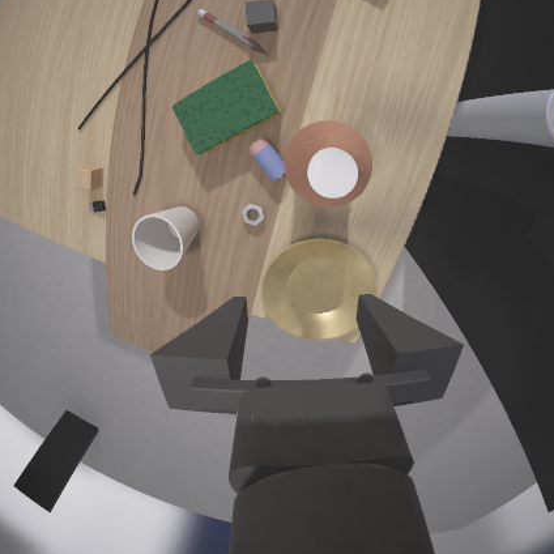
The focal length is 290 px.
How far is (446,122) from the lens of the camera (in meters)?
0.29

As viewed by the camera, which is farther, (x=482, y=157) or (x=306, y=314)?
(x=482, y=157)

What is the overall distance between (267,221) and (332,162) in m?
0.22

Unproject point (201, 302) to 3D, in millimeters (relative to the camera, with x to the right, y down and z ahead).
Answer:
(-118, 41, 450)

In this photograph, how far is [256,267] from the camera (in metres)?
0.41

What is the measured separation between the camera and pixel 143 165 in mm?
359

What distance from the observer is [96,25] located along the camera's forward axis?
0.859ft

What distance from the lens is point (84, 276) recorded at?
4.494 feet

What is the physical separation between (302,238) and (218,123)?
0.18 metres

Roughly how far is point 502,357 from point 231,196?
56.1cm

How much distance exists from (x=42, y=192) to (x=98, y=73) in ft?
0.79

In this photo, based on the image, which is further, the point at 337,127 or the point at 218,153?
the point at 218,153

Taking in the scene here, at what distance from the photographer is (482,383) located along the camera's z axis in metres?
1.39

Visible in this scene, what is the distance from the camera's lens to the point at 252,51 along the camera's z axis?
27.8 cm

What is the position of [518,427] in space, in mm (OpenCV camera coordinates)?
(401, 265, 331)

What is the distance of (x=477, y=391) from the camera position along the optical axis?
4.652 ft

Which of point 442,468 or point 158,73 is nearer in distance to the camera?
point 158,73
